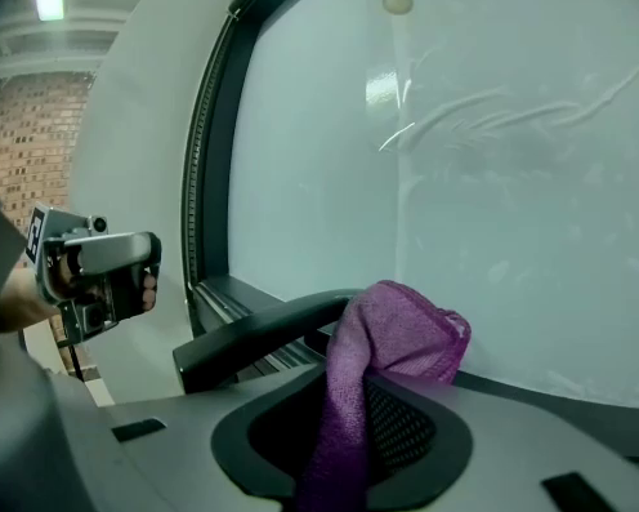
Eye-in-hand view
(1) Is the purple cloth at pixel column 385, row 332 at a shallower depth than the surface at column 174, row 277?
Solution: Yep
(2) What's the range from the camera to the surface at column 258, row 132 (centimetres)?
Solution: About 32.5 centimetres
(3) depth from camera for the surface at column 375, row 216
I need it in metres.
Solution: About 0.166 metres
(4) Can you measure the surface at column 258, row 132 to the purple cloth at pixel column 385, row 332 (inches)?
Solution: About 14.9 inches
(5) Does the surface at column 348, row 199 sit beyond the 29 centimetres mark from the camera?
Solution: Nope
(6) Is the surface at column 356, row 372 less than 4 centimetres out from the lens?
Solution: Nope
